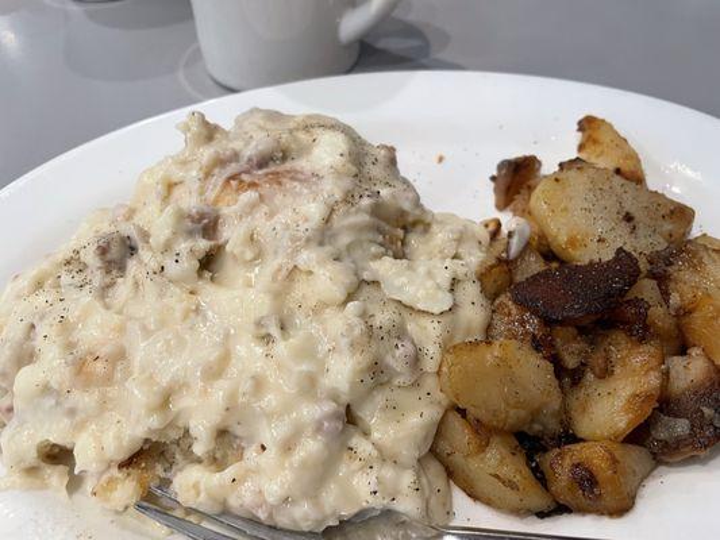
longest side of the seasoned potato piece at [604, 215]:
5 cm.
